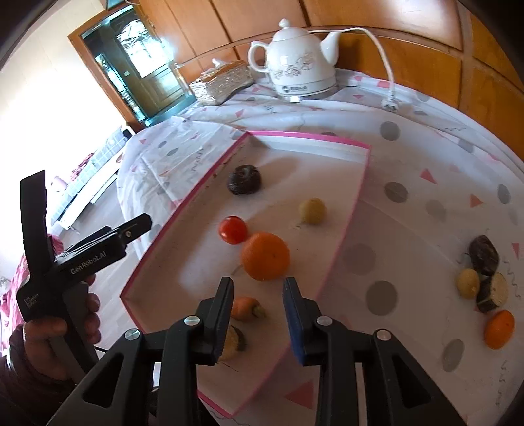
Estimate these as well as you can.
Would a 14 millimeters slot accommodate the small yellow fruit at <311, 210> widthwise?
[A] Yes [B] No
B
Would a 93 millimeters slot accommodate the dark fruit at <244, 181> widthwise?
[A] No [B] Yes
B
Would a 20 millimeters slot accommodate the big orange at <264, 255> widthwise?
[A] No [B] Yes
A
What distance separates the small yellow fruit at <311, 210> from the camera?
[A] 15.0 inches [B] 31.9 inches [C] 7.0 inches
C
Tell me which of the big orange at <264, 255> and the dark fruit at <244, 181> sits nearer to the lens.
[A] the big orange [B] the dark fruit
A
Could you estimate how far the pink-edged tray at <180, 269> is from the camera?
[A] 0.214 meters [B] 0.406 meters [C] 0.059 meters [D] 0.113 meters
A
